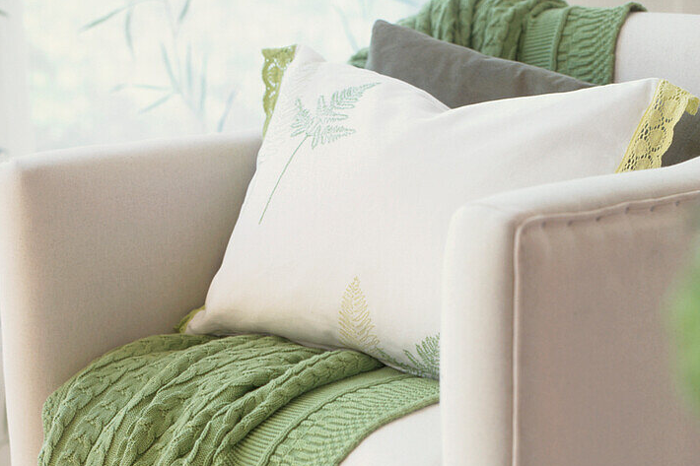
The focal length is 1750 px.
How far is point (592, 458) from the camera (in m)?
1.746
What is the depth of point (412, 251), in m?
2.045
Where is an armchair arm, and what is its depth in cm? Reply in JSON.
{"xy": [102, 261], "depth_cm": 231.8}
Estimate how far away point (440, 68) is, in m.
2.388
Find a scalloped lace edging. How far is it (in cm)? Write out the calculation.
Location: (274, 76)
Edge pixels: (263, 133), (281, 47)
Apparent size = √((281 - 263)² + (133 - 47)²) = 88 px
Actual size ≈ 12.2 cm
Distance = focal length × actual size / apparent size = 1750 × 12.2 / 88 = 242.6 cm
